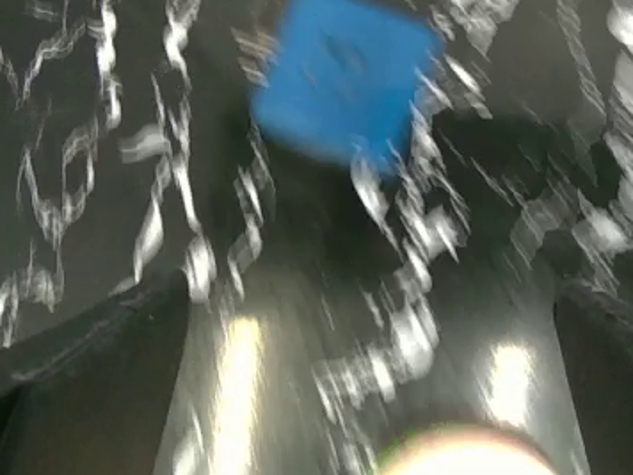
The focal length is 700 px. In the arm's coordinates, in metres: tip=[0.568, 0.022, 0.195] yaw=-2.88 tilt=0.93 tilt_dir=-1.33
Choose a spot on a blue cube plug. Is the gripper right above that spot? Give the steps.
Blue cube plug: pixel (345, 93)
Spot straight below the gripper: (361, 270)
Offset right in the picture ≈ -0.008 m
Offset up in the picture ≈ 0.068 m
Picture right, in the arm's axes = (cos(yaw), sin(yaw)) = (cos(-2.88), sin(-2.88)) = (-0.966, -0.259)
Picture up, in the arm's axes = (-sin(yaw), cos(yaw)) = (0.259, -0.966)
Move = offset right * picture right + offset up * picture up = -0.008 * (-0.966, -0.259) + 0.068 * (0.259, -0.966) = (0.025, -0.064) m
New position = tip + move = (0.568, 0.022) + (0.025, -0.064) = (0.593, -0.042) m
Length of the move = sqrt(0.025^2 + (-0.064)^2) = 0.069 m
Lined up (within 0.02 m)? 0.069 >= 0.02, so no
